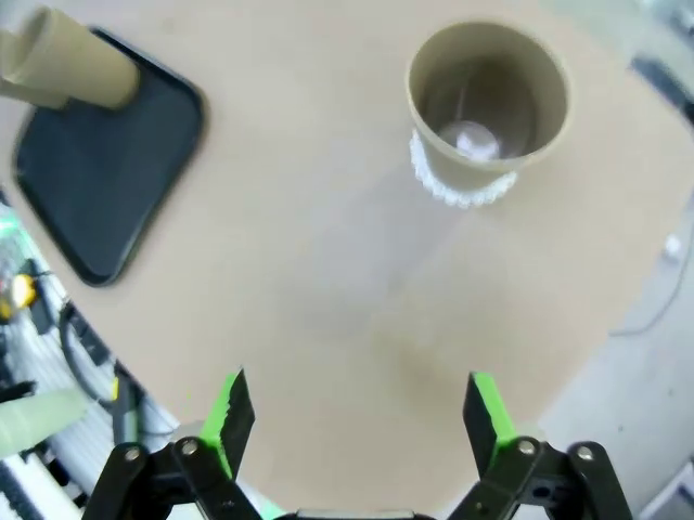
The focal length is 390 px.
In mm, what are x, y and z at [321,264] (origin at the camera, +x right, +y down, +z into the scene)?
(-26, -7, 352)

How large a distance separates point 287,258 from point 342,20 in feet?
0.806

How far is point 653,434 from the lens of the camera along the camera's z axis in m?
1.035

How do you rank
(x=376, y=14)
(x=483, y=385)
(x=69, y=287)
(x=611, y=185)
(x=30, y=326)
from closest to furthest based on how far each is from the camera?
(x=483, y=385) < (x=611, y=185) < (x=376, y=14) < (x=69, y=287) < (x=30, y=326)

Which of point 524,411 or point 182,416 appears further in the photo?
point 182,416

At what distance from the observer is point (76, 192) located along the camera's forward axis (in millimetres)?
407

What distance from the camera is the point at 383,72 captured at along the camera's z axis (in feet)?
1.090

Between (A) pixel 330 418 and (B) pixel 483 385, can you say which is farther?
(A) pixel 330 418

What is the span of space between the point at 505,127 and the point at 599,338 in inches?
8.10

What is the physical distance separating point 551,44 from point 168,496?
1.399ft

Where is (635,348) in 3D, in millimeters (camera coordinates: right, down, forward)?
(946, 249, 1045)

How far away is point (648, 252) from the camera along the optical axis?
0.291m

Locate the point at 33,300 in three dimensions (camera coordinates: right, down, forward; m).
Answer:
(-0.638, 0.055, 0.606)

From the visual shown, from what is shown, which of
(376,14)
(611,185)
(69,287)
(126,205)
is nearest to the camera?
(611,185)

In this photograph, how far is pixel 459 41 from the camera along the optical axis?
0.605 ft

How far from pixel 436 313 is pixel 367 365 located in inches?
3.08

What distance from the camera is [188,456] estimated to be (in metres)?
0.086

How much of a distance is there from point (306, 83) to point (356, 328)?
0.236m

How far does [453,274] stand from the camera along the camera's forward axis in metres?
0.330

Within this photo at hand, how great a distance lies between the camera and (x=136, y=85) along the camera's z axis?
1.253 ft

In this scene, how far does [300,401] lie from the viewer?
364 mm

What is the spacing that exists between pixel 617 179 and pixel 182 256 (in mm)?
431
